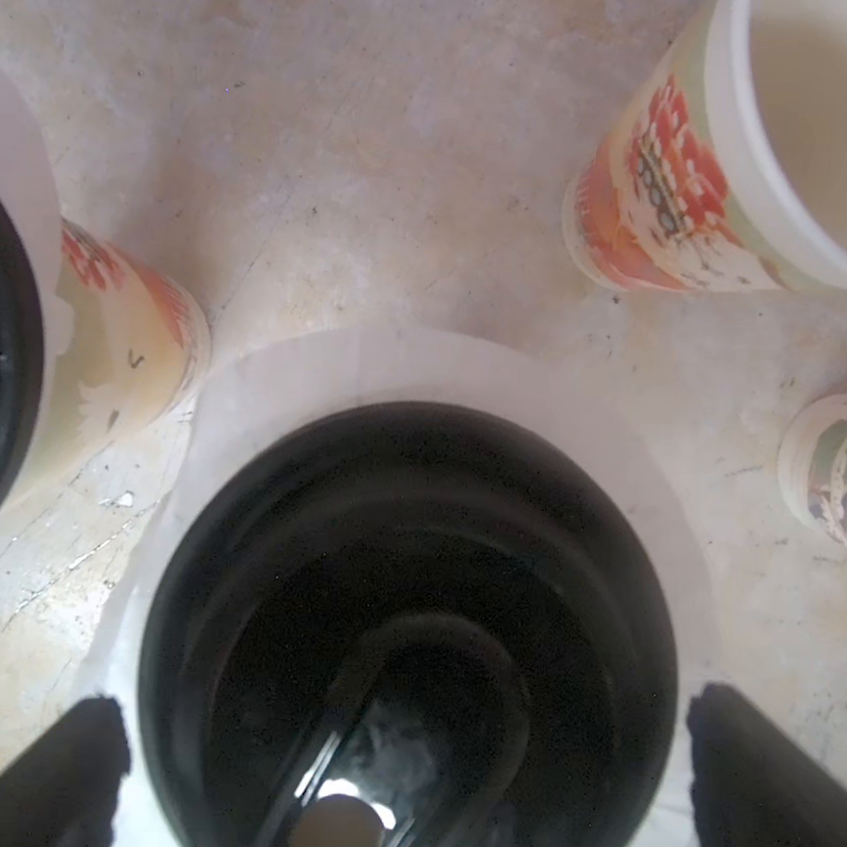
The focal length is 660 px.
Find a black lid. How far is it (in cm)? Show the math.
Location: (408, 673)
Opposite edges: (140, 686), (675, 686)
Size in pixels = 675 - 140 = 535 px
Real size: about 8.5 cm
Depth = focal length * real size / size in pixels = 660 * 8.5 / 535 = 10.5 cm
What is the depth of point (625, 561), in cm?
10.4
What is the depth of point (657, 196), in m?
0.171
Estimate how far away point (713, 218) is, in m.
0.151
